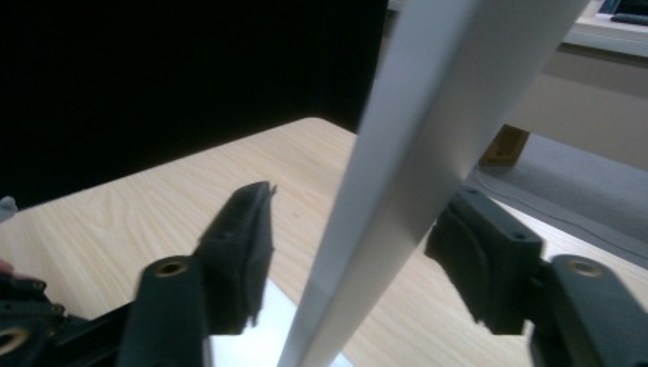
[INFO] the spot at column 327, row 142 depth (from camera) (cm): 51
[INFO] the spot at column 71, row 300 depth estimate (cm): 26
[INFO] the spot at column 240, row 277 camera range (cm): 7
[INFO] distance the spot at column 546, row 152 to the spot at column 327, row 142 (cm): 190
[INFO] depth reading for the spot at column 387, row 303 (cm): 28
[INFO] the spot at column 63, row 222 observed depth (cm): 33
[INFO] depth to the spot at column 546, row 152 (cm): 190
